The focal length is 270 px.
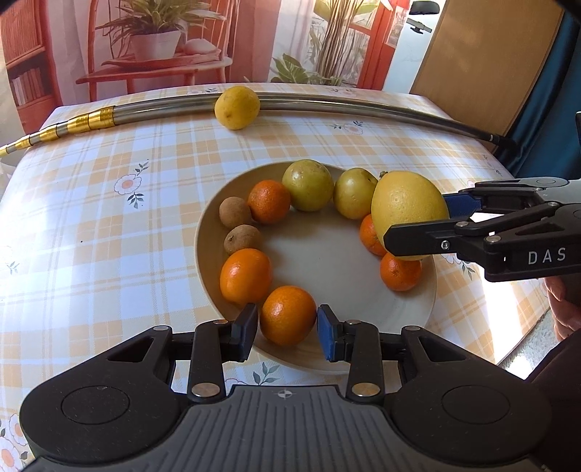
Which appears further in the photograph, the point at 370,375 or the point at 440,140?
the point at 440,140

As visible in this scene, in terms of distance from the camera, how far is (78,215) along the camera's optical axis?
0.692 ft

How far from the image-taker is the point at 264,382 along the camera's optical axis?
0.16 meters

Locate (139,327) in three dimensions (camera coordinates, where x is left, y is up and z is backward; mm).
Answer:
(104, -58, -168)

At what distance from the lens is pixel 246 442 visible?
0.04m

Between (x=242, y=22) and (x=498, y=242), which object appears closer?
(x=498, y=242)

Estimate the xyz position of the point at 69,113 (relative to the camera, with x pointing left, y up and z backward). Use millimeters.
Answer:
(387, 237, -327)

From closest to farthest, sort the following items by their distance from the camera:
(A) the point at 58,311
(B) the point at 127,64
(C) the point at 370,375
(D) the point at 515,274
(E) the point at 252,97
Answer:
(C) the point at 370,375
(D) the point at 515,274
(A) the point at 58,311
(E) the point at 252,97
(B) the point at 127,64

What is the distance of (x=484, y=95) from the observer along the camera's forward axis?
49.8 centimetres

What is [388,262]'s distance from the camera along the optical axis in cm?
20.2

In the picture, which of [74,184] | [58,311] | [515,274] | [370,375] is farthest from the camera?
[74,184]

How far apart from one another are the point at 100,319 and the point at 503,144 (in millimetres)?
891

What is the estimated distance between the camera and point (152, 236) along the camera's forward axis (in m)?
0.21

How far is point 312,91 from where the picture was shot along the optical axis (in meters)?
0.46

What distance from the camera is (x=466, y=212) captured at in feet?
0.55

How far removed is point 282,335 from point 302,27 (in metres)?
0.78

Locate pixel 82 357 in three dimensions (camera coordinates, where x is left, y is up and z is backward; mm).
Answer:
(146, -81, -143)

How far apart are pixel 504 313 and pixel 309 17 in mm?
793

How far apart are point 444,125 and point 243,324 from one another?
56.2 cm

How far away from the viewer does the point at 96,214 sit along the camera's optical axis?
21.5 centimetres

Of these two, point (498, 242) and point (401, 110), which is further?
point (401, 110)

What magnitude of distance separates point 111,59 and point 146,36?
0.397 feet

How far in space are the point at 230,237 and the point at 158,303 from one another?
2.91 inches
